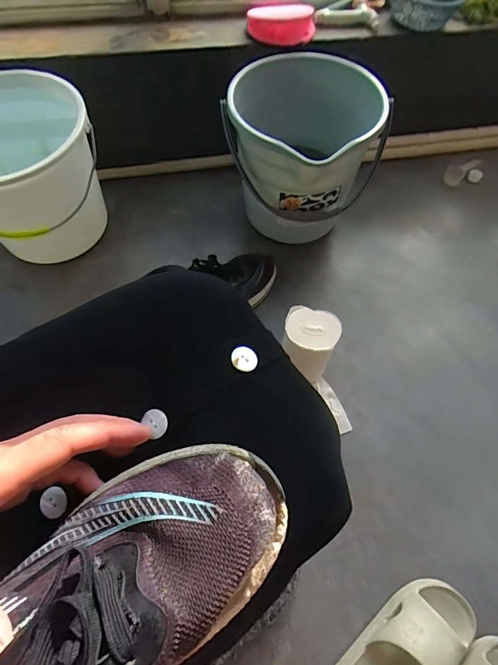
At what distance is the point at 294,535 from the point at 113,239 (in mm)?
764

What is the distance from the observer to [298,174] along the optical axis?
69.6 centimetres

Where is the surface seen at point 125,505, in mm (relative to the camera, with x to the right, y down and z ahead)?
(-65, 92, 205)

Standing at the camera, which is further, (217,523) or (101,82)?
(101,82)

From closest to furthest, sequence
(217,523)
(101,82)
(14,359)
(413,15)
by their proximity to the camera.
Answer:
(217,523)
(14,359)
(101,82)
(413,15)

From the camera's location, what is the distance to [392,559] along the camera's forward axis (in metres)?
0.611

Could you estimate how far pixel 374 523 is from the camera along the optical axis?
0.639 m

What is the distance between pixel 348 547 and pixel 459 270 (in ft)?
2.118

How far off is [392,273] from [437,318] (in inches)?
5.63

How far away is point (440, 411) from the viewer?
0.712 meters

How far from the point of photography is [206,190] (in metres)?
0.929

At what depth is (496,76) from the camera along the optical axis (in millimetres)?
984

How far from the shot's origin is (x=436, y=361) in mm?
751

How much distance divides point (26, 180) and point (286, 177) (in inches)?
17.33

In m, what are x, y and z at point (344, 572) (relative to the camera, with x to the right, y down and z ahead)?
(0.149, 0.375, 0.607)

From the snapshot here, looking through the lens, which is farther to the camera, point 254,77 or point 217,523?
point 254,77

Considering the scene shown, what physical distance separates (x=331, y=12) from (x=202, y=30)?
29.8 centimetres

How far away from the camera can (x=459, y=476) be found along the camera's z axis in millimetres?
669

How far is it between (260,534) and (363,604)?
0.523 meters

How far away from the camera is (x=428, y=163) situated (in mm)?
1032

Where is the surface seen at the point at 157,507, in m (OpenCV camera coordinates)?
(-0.048, 0.091, 0.202)

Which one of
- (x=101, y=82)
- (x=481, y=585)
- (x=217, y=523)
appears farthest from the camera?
(x=101, y=82)
